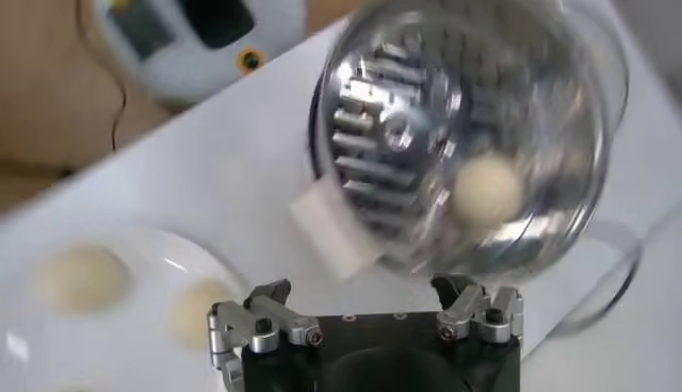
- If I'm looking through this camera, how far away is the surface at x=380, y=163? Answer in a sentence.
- The estimated depth of the surface at x=380, y=163 from the camera is 37.5 cm.
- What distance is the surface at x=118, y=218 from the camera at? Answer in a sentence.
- The z-distance from the camera to the surface at x=118, y=218 is 44.4 cm.
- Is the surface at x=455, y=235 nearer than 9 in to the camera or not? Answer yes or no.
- no
